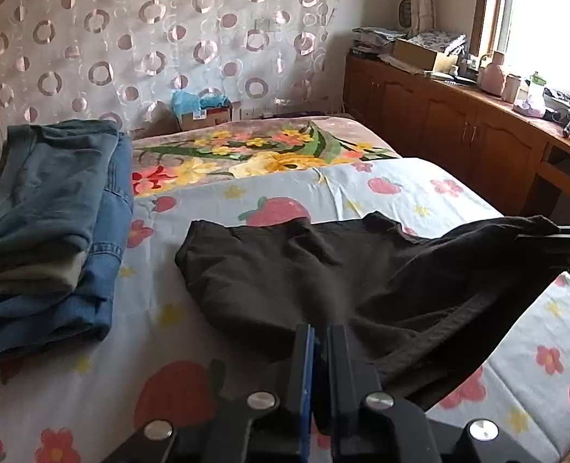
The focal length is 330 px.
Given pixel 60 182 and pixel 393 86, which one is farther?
pixel 393 86

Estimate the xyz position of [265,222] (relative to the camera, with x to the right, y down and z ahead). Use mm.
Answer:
(-23, -11, 384)

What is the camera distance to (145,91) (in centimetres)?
174.2

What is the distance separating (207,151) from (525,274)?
1197mm

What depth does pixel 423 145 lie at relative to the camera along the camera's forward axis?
1.66 metres

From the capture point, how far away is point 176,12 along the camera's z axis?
153.5 centimetres

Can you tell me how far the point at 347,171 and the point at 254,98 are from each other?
1.73m

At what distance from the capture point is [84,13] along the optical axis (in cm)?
129.7

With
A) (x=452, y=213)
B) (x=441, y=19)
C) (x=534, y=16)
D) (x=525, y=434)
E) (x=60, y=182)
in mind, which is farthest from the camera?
(x=441, y=19)

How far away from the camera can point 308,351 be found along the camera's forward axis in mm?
101

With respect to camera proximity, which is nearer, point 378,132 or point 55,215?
point 55,215

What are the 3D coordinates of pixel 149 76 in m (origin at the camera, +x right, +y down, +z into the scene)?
(-0.818, -0.912, 1.704)

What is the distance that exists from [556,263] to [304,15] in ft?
7.01

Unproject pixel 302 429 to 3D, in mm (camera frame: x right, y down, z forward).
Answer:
(3, 47, 69)

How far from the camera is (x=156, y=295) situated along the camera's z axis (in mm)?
291

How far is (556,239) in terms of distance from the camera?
0.14 m

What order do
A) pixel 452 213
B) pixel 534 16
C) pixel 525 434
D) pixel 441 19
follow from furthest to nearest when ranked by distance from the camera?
pixel 441 19 → pixel 534 16 → pixel 452 213 → pixel 525 434

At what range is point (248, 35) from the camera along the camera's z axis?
5.817 ft

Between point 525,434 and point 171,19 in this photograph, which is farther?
point 171,19

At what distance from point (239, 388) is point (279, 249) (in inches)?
5.69

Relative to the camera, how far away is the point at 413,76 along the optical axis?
159.1 cm

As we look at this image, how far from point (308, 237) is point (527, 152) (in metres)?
1.27

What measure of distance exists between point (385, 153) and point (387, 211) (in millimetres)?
900
